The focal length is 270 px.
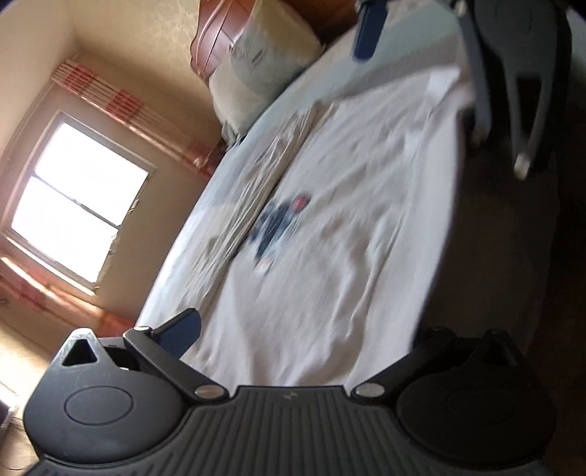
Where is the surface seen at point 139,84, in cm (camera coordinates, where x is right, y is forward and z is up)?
(-150.4, 206.0, 162.0)

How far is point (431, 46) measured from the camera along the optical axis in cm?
23.6

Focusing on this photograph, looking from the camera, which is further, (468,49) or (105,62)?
(105,62)

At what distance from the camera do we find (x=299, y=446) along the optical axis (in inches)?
1.68

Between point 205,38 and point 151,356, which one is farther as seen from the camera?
point 205,38

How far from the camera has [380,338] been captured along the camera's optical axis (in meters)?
0.126

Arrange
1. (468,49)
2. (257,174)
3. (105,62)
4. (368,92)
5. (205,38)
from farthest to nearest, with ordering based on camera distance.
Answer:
(105,62)
(205,38)
(257,174)
(368,92)
(468,49)

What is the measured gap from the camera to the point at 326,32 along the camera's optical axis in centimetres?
76.5

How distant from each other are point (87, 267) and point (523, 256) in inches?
118.78

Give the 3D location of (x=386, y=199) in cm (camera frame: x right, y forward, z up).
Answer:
(7.1, 19.1, 3.6)

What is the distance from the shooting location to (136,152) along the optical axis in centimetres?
223.0

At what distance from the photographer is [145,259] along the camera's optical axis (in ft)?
7.754

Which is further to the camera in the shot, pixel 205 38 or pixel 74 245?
pixel 74 245

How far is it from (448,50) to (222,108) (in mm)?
1181

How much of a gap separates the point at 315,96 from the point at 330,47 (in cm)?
40.5

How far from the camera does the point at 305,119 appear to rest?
412 millimetres

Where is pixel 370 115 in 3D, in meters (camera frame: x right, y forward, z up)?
(0.090, 0.274, 0.149)

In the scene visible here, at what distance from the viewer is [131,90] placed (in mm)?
2032

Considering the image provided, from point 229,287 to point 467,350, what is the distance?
322mm

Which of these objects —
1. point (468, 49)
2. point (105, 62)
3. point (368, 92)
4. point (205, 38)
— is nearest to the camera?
point (468, 49)

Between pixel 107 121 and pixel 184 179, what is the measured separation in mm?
1063

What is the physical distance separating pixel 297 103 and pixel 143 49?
2.000 meters

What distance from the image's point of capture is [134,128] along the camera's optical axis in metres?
2.067
